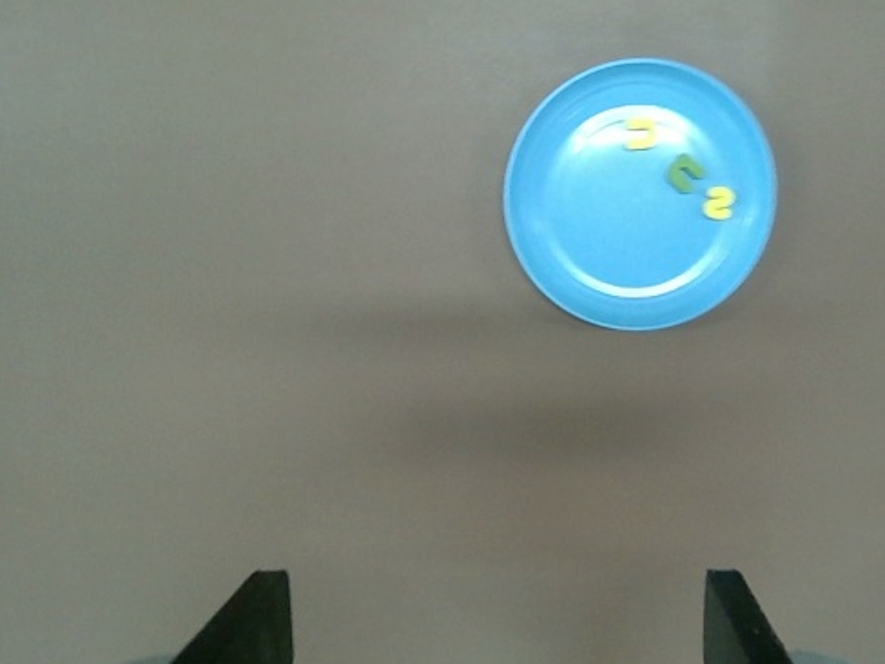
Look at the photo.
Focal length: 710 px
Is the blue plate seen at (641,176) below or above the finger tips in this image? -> above
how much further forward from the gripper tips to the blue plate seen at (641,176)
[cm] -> 37.7 centimetres
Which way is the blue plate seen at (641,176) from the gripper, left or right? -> right
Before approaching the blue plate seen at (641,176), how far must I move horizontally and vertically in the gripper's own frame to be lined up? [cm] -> 8.2 centimetres right; 13.7 centimetres up
